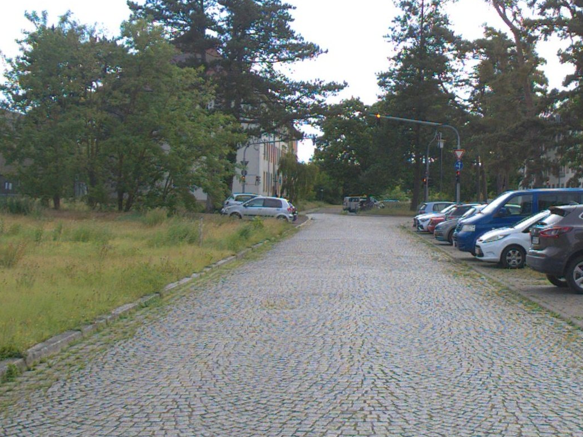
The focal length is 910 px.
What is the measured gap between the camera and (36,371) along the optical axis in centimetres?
876

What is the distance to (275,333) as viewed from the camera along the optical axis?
1050cm

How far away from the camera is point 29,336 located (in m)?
9.48

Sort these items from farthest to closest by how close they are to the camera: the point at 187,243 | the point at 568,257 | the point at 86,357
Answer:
the point at 187,243 → the point at 568,257 → the point at 86,357

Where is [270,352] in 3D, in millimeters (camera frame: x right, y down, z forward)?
(-201, 1283, 9184)

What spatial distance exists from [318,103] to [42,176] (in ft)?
89.3

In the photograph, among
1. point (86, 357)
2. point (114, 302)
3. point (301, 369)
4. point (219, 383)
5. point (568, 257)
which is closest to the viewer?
point (219, 383)

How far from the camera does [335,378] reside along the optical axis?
7719 millimetres

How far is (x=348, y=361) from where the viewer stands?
8564mm

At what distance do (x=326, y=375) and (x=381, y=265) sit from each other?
13.9 metres

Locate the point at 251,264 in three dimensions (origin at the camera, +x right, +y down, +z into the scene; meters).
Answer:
(-0.96, 1.07, 22.33)

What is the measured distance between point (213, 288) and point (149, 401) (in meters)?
8.80

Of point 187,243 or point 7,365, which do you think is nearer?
point 7,365

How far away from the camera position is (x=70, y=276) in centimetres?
1644

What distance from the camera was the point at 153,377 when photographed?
315 inches

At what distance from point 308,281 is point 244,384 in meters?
9.23

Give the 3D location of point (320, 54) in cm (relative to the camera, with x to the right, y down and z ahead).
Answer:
(226, -1214, 6991)

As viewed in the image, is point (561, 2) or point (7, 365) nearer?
point (7, 365)

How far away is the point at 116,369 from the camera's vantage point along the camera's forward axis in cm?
846

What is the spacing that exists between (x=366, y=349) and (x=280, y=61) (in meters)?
61.3

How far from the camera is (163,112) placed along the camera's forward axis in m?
46.2

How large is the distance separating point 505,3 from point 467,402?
2481 inches

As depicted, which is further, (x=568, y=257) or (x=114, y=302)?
(x=568, y=257)
